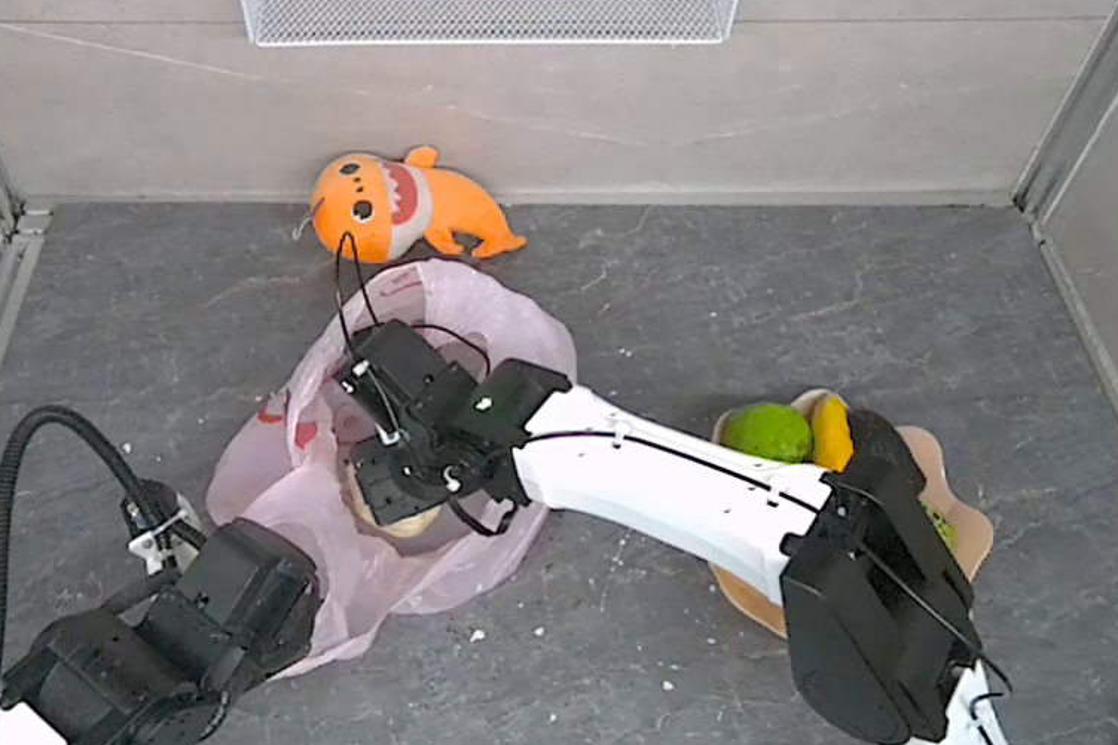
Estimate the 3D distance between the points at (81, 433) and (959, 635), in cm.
50.9
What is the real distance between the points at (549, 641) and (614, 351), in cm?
31.6
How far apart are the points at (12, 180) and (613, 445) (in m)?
0.905
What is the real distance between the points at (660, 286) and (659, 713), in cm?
45.5
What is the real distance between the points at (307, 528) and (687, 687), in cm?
34.5
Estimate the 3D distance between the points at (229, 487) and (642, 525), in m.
0.416
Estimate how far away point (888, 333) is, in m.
1.119
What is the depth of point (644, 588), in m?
0.940
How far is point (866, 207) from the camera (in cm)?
123.3
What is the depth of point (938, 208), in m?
1.233
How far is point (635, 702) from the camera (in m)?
0.878
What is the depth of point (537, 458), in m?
0.633
